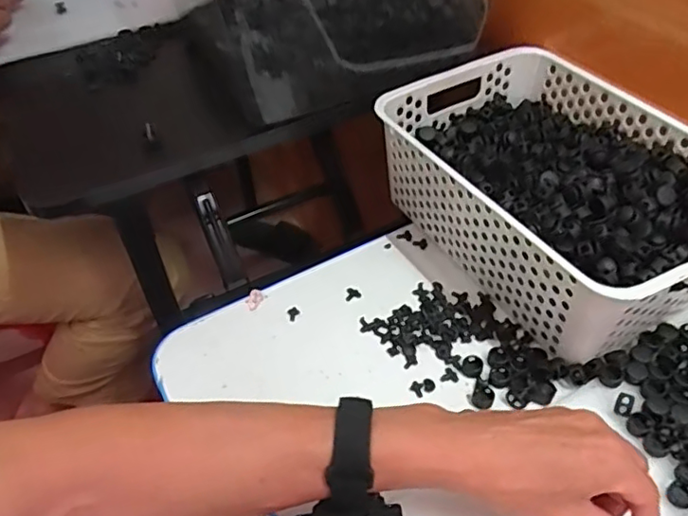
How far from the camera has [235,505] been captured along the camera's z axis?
33.7 cm

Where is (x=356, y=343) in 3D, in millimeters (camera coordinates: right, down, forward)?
(11, 75, 515)

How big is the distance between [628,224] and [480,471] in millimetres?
234

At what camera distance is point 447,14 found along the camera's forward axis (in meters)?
0.59

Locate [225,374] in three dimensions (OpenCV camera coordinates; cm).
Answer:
(-10.2, 10.0, 49.6)

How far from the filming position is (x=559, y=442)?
340mm

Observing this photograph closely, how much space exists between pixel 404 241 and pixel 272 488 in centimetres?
32.3

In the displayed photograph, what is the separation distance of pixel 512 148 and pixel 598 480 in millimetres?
326

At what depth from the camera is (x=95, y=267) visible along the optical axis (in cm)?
70.1

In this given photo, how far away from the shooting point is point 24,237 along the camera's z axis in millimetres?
717

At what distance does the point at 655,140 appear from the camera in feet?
1.81

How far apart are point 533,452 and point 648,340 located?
20.6cm

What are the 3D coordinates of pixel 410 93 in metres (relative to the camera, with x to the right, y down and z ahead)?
(0.065, -0.161, 0.597)

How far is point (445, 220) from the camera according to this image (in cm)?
54.8

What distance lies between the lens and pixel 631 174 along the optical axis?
1.590ft

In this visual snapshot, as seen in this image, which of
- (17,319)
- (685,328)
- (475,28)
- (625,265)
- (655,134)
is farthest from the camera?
(17,319)

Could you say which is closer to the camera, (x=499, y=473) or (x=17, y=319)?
(x=499, y=473)

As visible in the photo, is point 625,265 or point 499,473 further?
point 625,265

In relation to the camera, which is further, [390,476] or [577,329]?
[577,329]

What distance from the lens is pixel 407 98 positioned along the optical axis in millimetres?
596

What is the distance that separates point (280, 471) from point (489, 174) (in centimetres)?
32.5

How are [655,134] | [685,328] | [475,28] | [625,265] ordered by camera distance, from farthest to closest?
[475,28] > [655,134] > [685,328] > [625,265]

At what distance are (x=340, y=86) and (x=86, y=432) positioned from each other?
1.344 feet
